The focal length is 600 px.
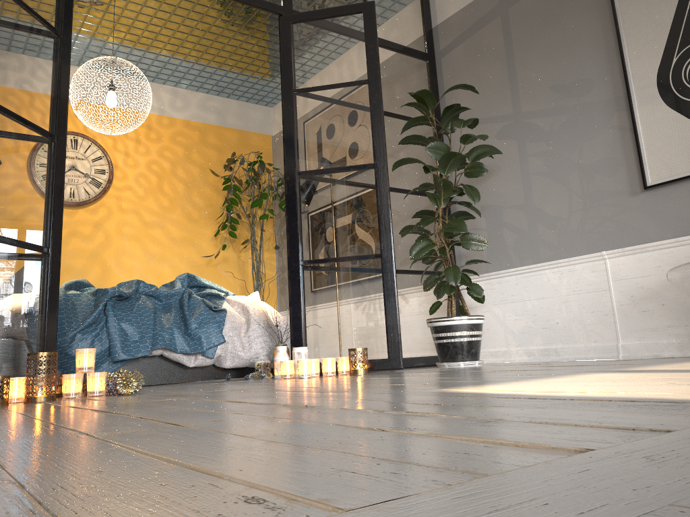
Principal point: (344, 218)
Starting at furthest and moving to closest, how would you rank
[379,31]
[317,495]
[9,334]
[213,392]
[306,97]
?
1. [379,31]
2. [306,97]
3. [9,334]
4. [213,392]
5. [317,495]

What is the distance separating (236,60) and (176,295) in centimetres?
292

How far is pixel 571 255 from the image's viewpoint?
11.8 feet

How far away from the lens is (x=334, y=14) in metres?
3.86

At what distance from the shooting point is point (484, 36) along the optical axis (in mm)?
4316

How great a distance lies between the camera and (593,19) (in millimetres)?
3602

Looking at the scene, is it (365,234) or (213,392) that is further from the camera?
(365,234)

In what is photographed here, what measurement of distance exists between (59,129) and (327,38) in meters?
1.75

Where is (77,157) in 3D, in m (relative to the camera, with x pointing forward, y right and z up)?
(5.53, -2.49, 0.56)

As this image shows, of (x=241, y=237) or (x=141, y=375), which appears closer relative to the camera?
(x=141, y=375)

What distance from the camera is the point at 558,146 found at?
3729mm

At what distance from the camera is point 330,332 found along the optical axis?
3443 millimetres

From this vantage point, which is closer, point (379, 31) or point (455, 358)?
point (455, 358)

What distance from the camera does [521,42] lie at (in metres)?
4.04

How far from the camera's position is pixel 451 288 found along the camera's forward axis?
12.0 ft

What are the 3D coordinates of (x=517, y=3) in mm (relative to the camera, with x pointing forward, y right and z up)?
(4094, 1182, 1472)

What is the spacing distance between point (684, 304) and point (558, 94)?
1468 millimetres

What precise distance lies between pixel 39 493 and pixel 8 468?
209 mm

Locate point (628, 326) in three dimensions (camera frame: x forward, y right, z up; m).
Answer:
(3.26, 1.55, -0.60)

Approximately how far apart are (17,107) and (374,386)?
1.98m

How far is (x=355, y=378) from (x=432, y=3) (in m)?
3.28

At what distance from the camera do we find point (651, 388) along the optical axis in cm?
129

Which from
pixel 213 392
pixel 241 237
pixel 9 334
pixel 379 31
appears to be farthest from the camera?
pixel 241 237
